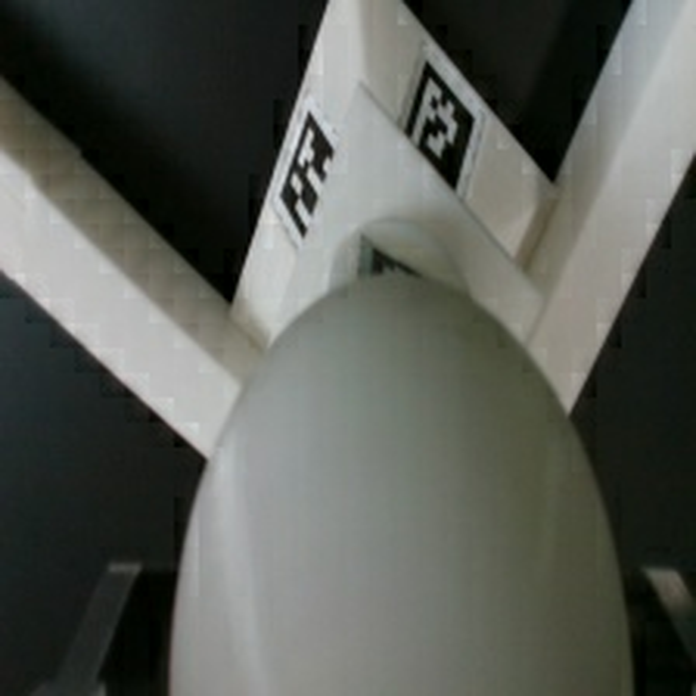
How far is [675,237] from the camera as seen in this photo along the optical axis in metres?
0.183

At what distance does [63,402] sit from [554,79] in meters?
0.202

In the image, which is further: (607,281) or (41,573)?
(41,573)

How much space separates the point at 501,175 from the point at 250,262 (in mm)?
90

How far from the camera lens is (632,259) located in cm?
15.4

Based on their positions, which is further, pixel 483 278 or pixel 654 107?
pixel 654 107

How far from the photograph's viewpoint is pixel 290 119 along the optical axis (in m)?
0.177

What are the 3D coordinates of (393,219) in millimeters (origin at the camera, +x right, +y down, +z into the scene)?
(10, -17, 122)

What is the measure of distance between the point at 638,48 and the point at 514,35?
1.51 inches

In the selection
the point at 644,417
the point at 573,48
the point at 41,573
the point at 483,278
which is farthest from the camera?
the point at 41,573

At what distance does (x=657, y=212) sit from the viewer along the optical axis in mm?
151

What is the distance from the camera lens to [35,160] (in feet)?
0.524

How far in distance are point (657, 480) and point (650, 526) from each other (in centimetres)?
1.3

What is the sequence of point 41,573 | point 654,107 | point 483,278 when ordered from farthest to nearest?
point 41,573
point 654,107
point 483,278

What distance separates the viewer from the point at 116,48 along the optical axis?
174mm

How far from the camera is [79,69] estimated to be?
176 millimetres

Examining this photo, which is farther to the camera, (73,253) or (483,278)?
(73,253)

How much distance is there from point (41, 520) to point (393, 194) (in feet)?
0.601

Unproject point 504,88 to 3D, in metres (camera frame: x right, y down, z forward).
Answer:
(0.054, -0.051, 0.174)

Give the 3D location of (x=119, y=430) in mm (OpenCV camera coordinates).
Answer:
(-97, 20, 204)

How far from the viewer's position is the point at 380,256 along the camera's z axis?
0.118 meters

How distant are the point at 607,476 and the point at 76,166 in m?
0.215

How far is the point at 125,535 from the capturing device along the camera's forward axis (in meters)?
0.214
